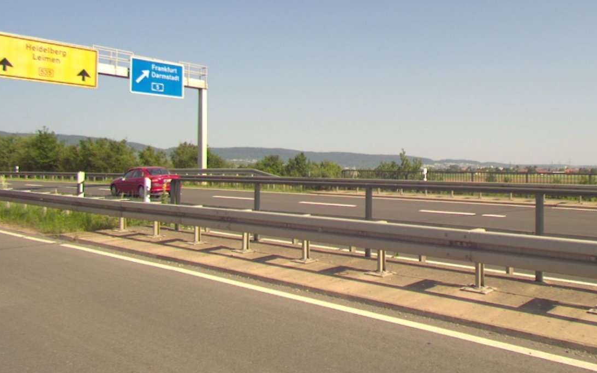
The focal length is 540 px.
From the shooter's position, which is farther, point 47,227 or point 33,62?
point 33,62

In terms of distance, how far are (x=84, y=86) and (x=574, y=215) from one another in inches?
1044

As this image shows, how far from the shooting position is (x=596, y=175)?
18465mm

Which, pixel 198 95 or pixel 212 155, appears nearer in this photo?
pixel 198 95

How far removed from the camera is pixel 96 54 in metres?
32.2

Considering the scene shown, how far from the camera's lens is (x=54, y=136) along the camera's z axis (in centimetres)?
6652

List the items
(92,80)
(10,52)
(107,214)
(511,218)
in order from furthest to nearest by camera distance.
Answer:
(92,80) > (10,52) > (511,218) > (107,214)

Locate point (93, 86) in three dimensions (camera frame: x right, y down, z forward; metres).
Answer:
(-11.32, -5.49, 32.10)

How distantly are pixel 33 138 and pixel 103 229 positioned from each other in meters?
62.6

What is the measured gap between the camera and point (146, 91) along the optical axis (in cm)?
3429

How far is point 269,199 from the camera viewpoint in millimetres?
25207

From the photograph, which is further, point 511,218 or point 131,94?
point 131,94

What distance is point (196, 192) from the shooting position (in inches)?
983

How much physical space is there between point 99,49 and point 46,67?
3098mm

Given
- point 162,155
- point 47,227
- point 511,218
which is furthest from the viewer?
point 162,155

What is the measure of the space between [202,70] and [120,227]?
27788 mm

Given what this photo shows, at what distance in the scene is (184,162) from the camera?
43492mm

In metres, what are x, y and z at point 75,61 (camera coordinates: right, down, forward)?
(-12.00, -6.67, 31.42)

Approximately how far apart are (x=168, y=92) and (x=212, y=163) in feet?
27.8

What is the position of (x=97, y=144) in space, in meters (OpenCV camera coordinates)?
(-19.50, -4.18, 57.12)

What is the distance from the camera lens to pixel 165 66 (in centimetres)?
3508

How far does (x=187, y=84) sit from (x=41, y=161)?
3494 cm

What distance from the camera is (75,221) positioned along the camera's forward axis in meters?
11.6
